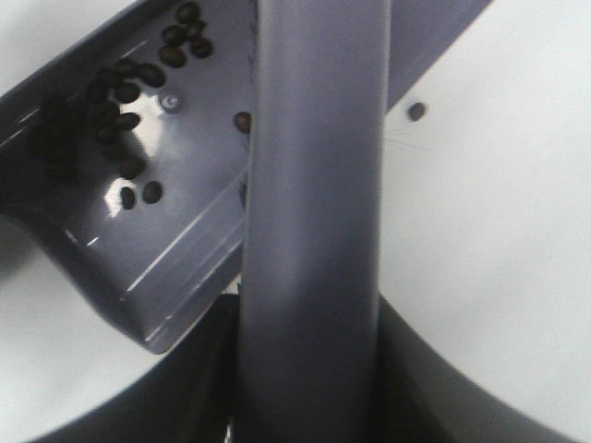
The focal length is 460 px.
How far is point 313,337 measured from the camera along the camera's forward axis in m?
0.091

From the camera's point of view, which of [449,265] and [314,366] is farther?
[449,265]

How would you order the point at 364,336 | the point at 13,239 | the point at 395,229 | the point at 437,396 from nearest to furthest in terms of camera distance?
1. the point at 437,396
2. the point at 364,336
3. the point at 13,239
4. the point at 395,229

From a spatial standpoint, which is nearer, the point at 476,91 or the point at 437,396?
the point at 437,396

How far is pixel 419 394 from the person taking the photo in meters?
0.074

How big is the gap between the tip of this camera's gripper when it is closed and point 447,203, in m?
0.127

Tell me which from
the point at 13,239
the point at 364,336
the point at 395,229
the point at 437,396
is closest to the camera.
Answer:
the point at 437,396

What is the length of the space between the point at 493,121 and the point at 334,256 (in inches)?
6.39

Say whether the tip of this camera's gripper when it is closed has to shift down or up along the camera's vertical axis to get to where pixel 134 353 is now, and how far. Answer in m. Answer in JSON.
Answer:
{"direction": "down", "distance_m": 0.031}

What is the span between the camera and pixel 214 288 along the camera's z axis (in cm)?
19.9

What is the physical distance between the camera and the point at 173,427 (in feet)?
0.208

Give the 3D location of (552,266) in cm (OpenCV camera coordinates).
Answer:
(12.8, 3.0, 23.2)

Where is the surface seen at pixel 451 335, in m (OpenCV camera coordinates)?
(0.075, 0.063, 0.224)

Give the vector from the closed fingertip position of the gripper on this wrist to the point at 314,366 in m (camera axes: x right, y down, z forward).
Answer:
(0.003, 0.001, -0.029)

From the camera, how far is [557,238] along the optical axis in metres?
0.232

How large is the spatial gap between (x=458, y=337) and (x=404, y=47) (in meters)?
0.139

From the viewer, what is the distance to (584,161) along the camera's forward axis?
0.760 ft

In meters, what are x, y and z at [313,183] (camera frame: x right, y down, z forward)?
(0.004, -0.005, 0.095)

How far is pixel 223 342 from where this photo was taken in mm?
92

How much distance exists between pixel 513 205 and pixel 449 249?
39 millimetres

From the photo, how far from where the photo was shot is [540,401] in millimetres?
235

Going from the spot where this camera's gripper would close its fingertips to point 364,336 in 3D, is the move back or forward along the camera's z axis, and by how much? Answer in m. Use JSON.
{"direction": "back", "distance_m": 0.027}

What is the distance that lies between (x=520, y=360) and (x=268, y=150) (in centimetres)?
19.9

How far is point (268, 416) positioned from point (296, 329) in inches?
0.69

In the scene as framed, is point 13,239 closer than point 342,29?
No

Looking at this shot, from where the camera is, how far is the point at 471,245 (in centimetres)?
22.4
